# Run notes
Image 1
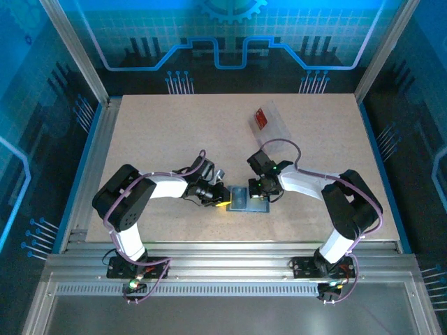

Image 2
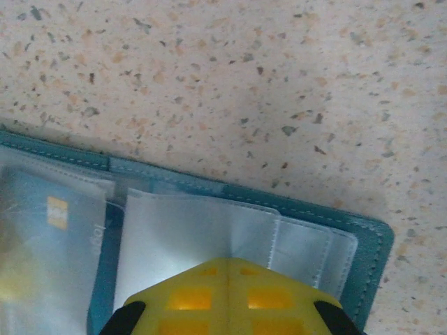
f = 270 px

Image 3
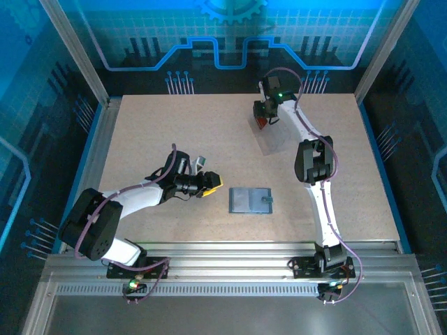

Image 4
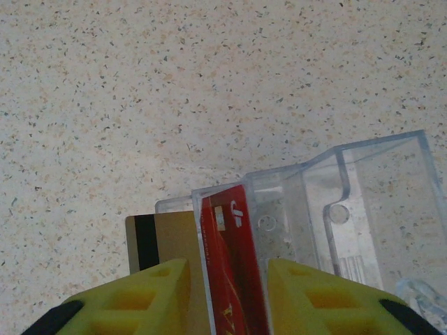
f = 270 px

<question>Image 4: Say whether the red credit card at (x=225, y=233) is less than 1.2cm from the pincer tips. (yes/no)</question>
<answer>no</answer>
